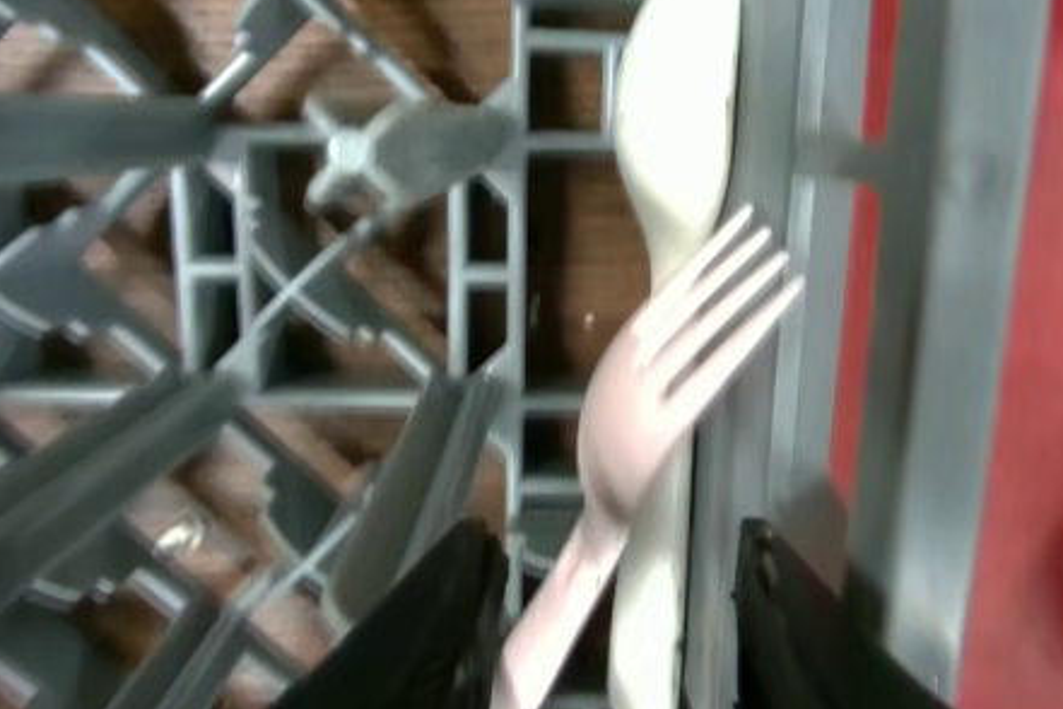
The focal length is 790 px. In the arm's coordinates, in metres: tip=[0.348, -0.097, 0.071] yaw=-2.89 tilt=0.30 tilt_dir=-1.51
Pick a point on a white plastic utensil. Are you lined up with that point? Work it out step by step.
White plastic utensil: at (683, 343)
Where the gripper would land: (594, 390)
Gap right in the image ≈ 0.011 m
Gap up in the image ≈ 0.022 m
Image right, in the arm's axes = (cos(yaw), sin(yaw)) = (cos(-2.89), sin(-2.89)) = (-0.969, -0.249)
Image up, in the arm's axes = (-sin(yaw), cos(yaw)) = (0.249, -0.969)
Move = gap right × image right + gap up × image up = 0.011 × (-0.969, -0.249) + 0.022 × (0.249, -0.969) = (-0.005, -0.024) m
Goal = tip + move = (0.348, -0.097) + (-0.005, -0.024) = (0.343, -0.121) m
Distance to move = √((-0.005)² + (-0.024)²) = 0.025 m
Lined up (within 0.02 m)? 0.025 ≥ 0.02, so no
